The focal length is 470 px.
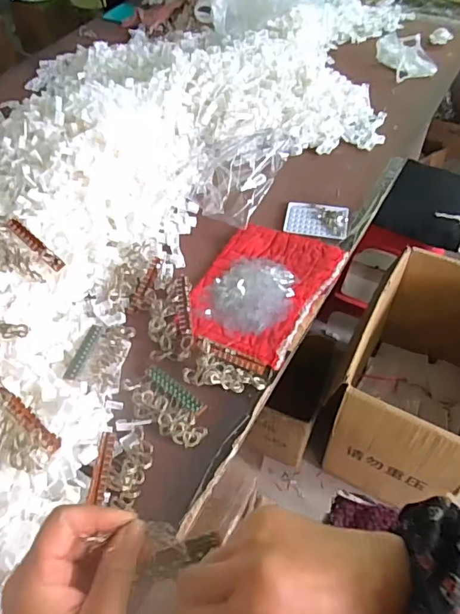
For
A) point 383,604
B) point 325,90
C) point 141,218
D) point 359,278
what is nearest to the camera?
point 383,604

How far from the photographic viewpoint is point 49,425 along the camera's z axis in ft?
2.182

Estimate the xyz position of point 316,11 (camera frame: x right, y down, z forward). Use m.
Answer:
(0.272, -0.933, 1.490)

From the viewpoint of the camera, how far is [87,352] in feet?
2.543

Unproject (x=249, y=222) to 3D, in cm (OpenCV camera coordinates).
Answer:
(4.2, -18.2, 101.3)

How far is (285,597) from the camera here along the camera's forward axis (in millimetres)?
246

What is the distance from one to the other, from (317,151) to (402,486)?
87.6cm

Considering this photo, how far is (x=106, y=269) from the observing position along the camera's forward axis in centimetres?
89.5

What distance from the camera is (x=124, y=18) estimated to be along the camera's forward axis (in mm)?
1659

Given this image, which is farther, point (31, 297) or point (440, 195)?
point (440, 195)

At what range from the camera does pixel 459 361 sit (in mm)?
1426

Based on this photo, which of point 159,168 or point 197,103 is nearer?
point 159,168

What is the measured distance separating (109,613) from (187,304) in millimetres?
610

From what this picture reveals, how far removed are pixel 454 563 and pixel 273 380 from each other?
53.6cm

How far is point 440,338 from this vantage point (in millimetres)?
1458

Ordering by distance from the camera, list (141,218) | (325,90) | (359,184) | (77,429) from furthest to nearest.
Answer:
1. (325,90)
2. (359,184)
3. (141,218)
4. (77,429)

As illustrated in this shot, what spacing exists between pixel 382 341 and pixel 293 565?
141.8cm

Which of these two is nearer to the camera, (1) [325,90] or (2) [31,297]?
(2) [31,297]

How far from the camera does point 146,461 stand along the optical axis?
701 millimetres

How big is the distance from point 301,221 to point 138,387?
0.495m

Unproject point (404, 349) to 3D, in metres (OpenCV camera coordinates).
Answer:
(0.582, 0.140, 1.573)

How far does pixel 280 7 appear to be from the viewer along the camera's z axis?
4.621ft

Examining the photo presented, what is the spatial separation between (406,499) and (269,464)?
38.9cm
